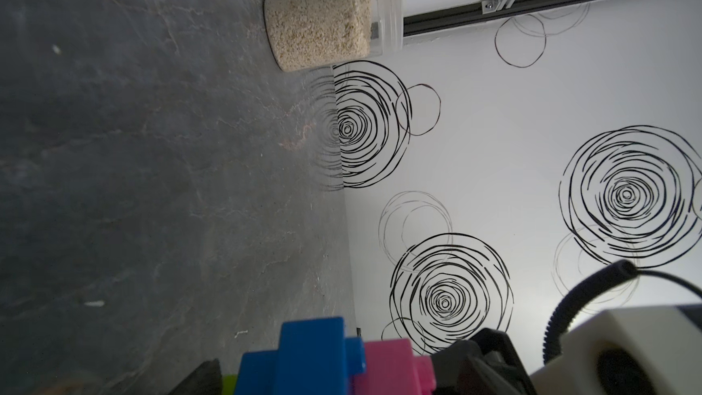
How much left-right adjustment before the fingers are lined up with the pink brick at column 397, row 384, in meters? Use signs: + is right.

0.017

